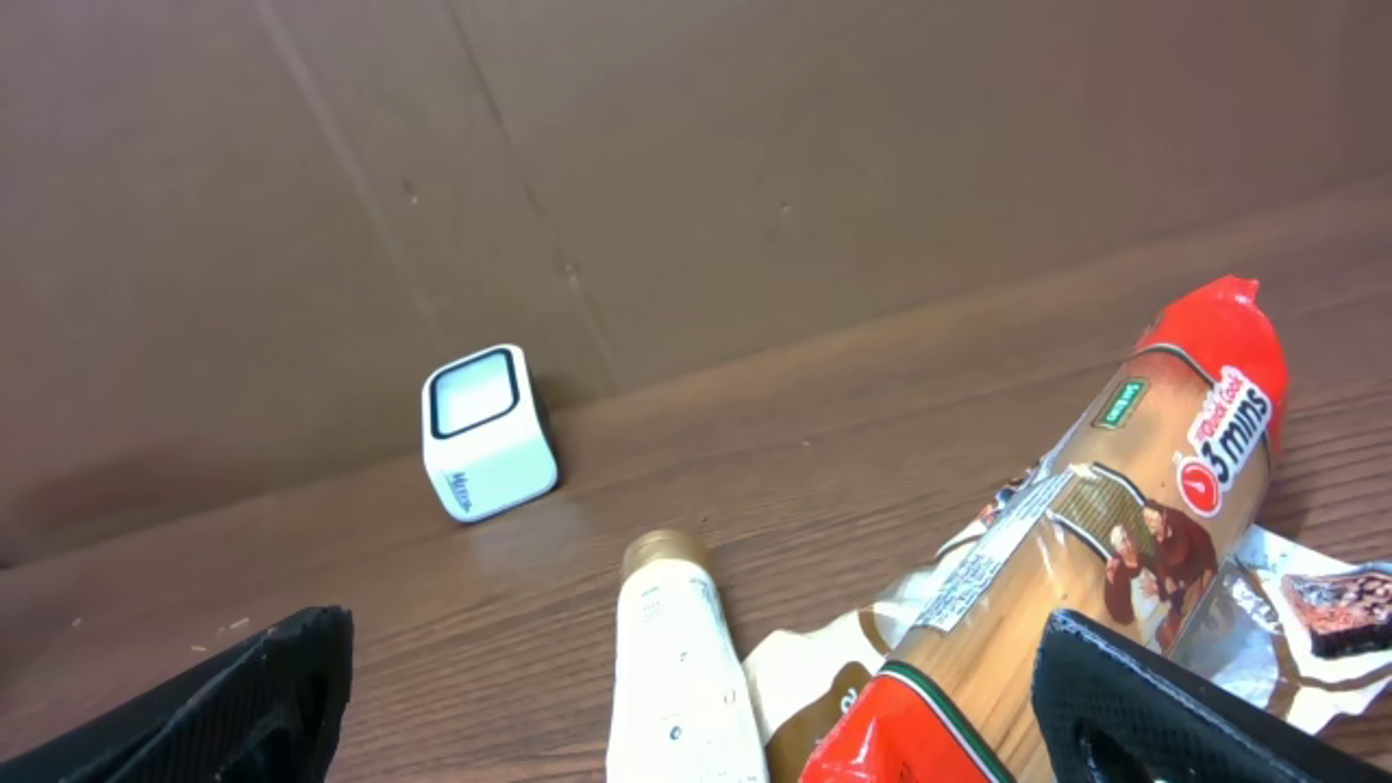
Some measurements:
Please work out how wide the white scanner box is.
=> Approximately 9.4cm.
Tell me the distance from the camera to the gold cap.
=> Approximately 34.8cm.
Give me the depth of the long red-and-orange noodle pack.
=> Approximately 21.4cm.
What is the true 3D distance from the gold cap seen at (666, 551) to the white scanner box seen at (488, 436)?
=> Approximately 22.8cm.
